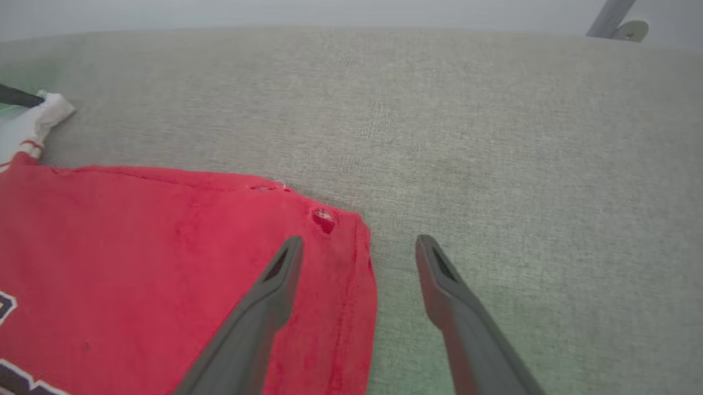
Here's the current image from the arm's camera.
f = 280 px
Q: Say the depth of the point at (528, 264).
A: 14.4 cm from the camera.
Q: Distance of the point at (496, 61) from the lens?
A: 21.3 cm from the camera.
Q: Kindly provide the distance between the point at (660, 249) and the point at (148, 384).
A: It's about 27.8 cm.
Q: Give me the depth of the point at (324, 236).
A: Roughly 14.4 cm from the viewpoint.
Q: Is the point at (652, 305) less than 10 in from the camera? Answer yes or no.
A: Yes
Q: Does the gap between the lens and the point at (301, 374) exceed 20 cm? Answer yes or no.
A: No
